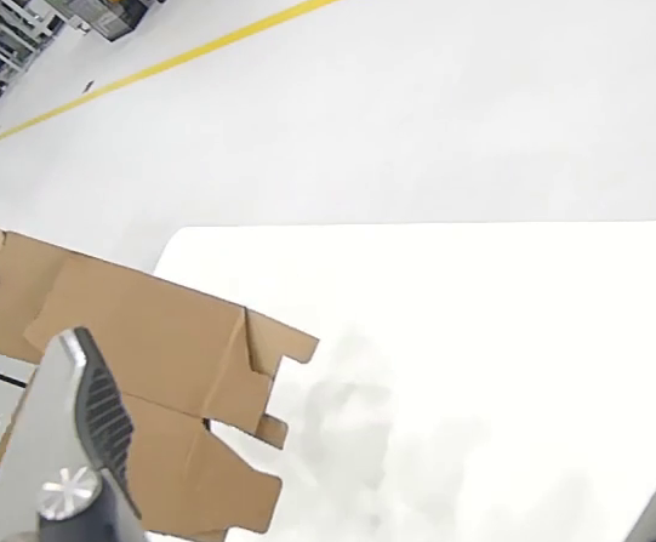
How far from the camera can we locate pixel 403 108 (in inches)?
70.15

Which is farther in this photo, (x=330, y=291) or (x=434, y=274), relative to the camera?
(x=330, y=291)

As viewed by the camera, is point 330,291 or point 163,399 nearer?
point 163,399

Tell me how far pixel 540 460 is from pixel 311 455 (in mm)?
210

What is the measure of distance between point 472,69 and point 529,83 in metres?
0.236

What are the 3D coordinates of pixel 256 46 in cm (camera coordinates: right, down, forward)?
(-35.0, -105.9, 279.4)

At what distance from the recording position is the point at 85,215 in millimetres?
3118

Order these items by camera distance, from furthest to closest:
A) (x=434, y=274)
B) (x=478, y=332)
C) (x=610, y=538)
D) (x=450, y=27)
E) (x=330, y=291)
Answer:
(x=450, y=27) → (x=330, y=291) → (x=434, y=274) → (x=478, y=332) → (x=610, y=538)

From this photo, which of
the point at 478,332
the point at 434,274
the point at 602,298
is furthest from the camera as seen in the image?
the point at 434,274

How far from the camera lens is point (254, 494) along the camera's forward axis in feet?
1.233

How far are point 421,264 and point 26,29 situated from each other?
6.303 meters

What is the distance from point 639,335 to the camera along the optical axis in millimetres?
344

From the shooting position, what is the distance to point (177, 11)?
155.03 inches

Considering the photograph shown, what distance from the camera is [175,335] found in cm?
38.8

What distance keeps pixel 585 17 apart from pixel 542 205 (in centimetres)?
59.8

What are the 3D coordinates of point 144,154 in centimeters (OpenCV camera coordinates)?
(-91.7, -58.0, 300.5)

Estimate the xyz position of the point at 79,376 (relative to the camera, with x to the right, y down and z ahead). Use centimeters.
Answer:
(-4.4, 1.9, 10.7)

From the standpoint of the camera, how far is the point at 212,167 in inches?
96.18

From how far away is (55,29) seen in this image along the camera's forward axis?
5802 millimetres

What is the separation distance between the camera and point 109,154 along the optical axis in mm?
3345

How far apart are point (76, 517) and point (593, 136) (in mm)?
1354

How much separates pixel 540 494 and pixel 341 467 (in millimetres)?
175

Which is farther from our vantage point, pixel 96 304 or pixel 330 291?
pixel 330 291
